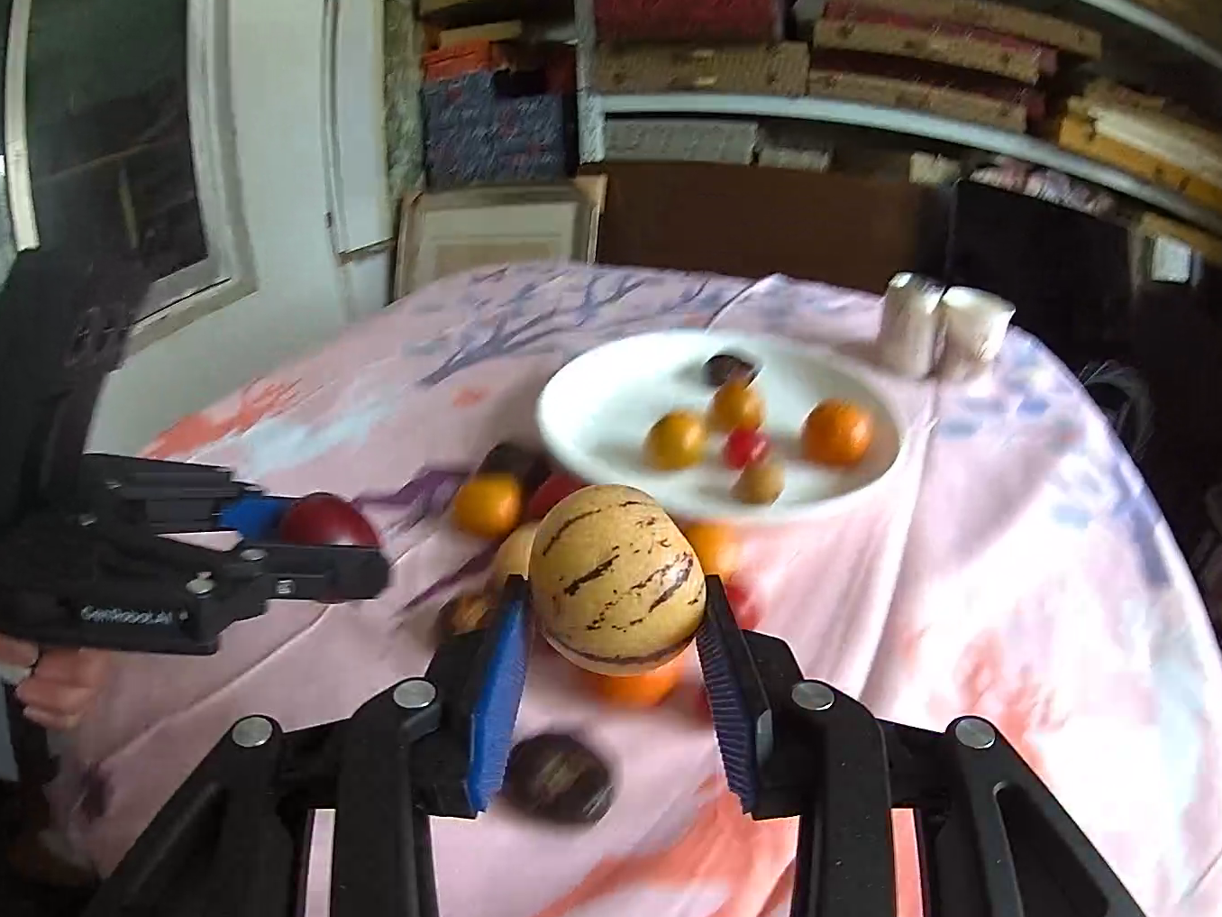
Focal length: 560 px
Does a 2 inches opening suffice to grasp the round brownish fruit near (619, 586) across its width? Format: JSON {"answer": true}
Report the depth value at the white oval plate. Use inches. Format: JSON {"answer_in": 17.1}
Where along the depth axis is the round brownish fruit near (619, 586), counting from the camera, in inches? Format: JSON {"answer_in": 3.8}
